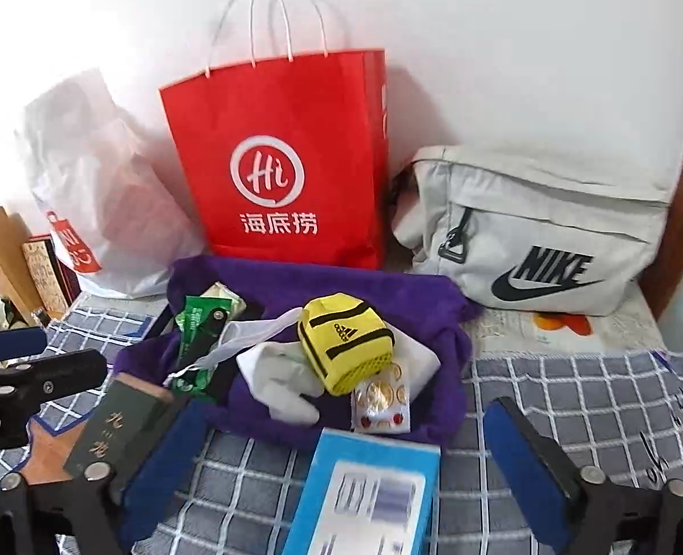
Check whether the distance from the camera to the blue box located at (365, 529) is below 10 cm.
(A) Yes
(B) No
B
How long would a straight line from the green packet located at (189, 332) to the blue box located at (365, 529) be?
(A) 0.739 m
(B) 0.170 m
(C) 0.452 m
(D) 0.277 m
D
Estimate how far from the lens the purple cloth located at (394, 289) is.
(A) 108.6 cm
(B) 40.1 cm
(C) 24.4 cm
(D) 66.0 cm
B
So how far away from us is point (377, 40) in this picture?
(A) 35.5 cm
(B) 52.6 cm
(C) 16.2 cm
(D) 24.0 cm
A
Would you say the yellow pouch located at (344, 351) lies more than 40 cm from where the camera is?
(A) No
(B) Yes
A
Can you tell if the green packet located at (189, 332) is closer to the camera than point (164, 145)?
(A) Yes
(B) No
A
